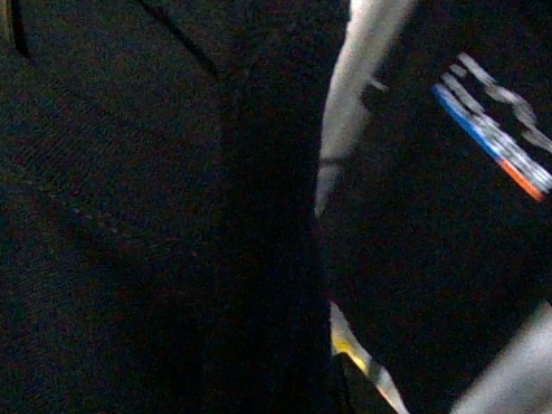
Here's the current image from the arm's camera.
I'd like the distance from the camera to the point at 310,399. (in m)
0.081m
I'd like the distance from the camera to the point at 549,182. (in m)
0.814m
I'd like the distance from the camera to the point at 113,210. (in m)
0.098m
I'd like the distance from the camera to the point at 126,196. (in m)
0.099m
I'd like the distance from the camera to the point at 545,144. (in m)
0.811m
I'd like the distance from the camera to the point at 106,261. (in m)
0.097m
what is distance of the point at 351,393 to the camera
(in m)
0.083m
